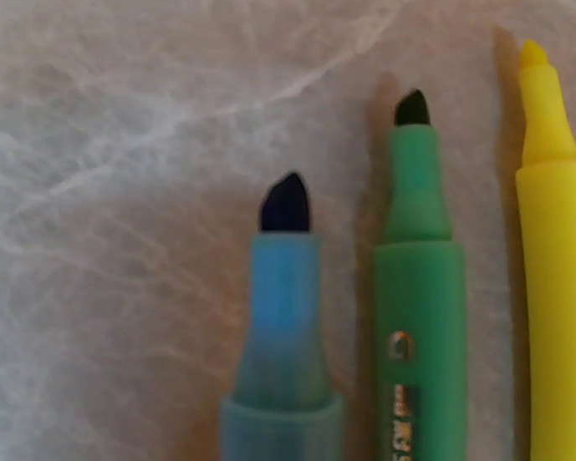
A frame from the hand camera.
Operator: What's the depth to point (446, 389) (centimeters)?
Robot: Estimated at 8.1 centimeters.
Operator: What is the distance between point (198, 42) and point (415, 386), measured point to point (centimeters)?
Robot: Best guess: 7.0 centimeters.
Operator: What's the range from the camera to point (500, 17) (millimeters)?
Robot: It's 108 millimeters away.
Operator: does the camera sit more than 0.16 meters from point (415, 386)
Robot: nope
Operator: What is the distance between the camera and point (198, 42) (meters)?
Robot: 0.097 meters or so.
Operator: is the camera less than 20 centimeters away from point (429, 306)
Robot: yep
